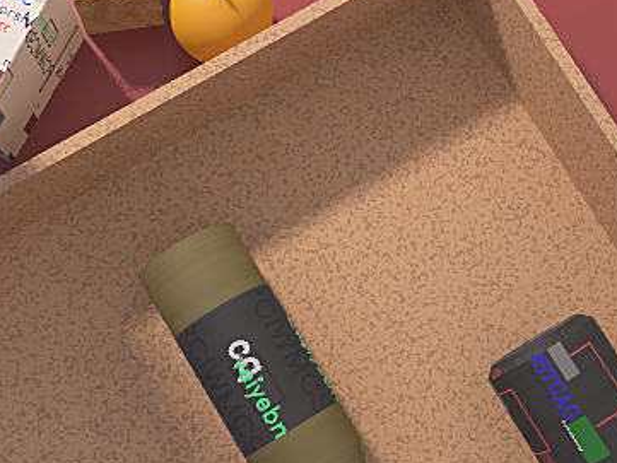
**Give me the direct distance from the jar @ column 599, row 439 to the bottle @ column 279, row 409.**
Roughly 0.166 meters.

**Give me the direct distance from the box @ column 11, row 62 to the surface at column 305, row 147.**
Roughly 0.176 meters.

**Give me the direct distance from the surface at column 506, row 193 to the surface at column 41, row 340.**
Roughly 0.289 meters.

**Give me the direct distance from the surface at column 549, row 11 to the surface at column 318, row 219.**
Roughly 0.200 meters.

**Give me the direct distance from the surface at column 351, row 2 to the surface at column 411, row 52.**
Roughly 0.079 meters.

**Which object, the jar @ column 599, row 439 or the surface at column 305, row 147, has more distance to the camera?**
The surface at column 305, row 147 is deeper.

**whats closer to the camera the box @ column 11, row 62 or the surface at column 549, row 11**
It's the box @ column 11, row 62.

**Do you think the bottle @ column 279, row 409 or the surface at column 318, row 219 is closer to the camera?**
Looks like the bottle @ column 279, row 409.

